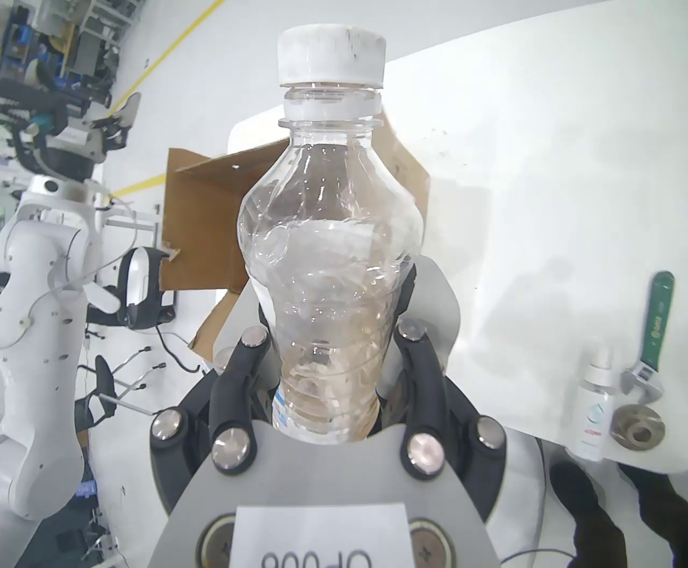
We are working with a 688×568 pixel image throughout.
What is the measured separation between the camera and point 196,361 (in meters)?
2.077

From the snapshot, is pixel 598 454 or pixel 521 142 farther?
pixel 521 142

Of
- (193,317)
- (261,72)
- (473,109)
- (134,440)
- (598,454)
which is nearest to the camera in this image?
(598,454)

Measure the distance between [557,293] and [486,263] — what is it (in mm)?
96

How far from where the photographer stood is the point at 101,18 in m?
3.404

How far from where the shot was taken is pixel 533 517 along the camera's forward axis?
21.42 inches

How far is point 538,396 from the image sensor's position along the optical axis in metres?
0.331

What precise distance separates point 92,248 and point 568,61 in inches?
27.76

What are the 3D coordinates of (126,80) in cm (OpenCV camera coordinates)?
(-298.7, -277.1, 342.2)

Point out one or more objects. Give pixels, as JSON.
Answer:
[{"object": "bottle", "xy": [327, 242]}]

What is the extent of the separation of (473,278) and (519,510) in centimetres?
63.4

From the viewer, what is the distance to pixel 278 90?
1567mm

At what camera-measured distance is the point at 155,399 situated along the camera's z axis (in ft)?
8.183

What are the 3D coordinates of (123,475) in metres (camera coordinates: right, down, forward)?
(-2.838, 2.728, 3.201)

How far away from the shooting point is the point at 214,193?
438 mm

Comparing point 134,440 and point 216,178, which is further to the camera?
point 134,440

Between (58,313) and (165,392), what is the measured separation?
2.646m

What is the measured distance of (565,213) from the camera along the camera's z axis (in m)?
0.316
